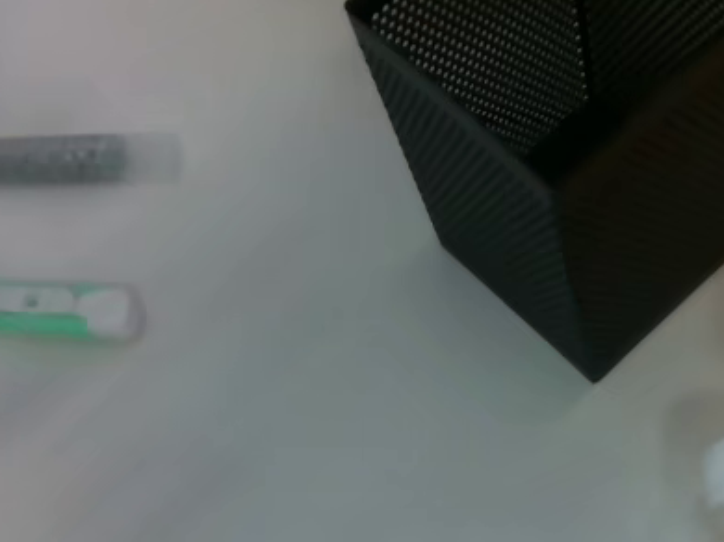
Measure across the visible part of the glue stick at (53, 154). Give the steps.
Actual size ~ 1.7 cm
Opposite edges: (53, 136), (55, 186)
Apparent size = sqrt((55 - 53)**2 + (186 - 136)**2) = 50 px
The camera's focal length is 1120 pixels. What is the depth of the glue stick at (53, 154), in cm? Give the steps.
Depth = focal length * actual size / apparent size = 1120 * 1.7 / 50 = 38.1 cm
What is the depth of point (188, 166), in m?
0.379
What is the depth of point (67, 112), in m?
0.395
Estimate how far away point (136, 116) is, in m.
0.390
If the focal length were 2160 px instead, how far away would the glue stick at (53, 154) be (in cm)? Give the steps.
Depth = focal length * actual size / apparent size = 2160 * 1.7 / 50 = 73.4 cm
